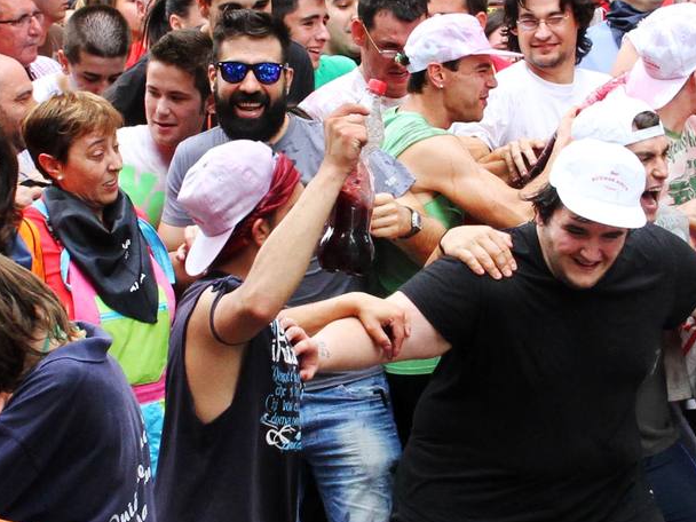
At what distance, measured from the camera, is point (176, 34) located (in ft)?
19.8

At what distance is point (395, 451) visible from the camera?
201 inches

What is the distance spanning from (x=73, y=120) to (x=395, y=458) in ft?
4.13

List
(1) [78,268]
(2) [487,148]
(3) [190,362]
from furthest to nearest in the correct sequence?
(2) [487,148]
(1) [78,268]
(3) [190,362]

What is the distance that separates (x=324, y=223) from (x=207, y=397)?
0.47m

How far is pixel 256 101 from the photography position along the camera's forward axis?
563 cm

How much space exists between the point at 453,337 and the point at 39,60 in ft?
13.1

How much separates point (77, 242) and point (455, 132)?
1473 mm

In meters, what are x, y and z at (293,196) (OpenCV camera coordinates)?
(-0.13, -0.16, 4.50)

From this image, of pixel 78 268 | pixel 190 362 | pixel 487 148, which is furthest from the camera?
pixel 487 148

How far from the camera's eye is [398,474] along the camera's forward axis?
4.64 m

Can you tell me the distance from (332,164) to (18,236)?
125 centimetres

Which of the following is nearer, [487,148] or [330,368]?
[330,368]

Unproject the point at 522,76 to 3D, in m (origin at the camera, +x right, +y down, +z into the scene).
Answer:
(0.59, -0.62, 6.22)

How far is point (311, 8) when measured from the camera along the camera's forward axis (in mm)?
7367

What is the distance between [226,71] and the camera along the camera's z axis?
18.5 feet

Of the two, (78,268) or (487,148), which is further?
(487,148)

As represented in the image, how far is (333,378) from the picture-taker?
201 inches

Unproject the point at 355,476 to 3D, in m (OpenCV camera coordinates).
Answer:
(0.02, 0.58, 5.05)

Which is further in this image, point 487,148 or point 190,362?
point 487,148

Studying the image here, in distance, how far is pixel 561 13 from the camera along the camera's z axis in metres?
6.18

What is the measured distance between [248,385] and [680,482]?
51.1 inches

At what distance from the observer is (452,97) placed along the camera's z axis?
5.45 meters
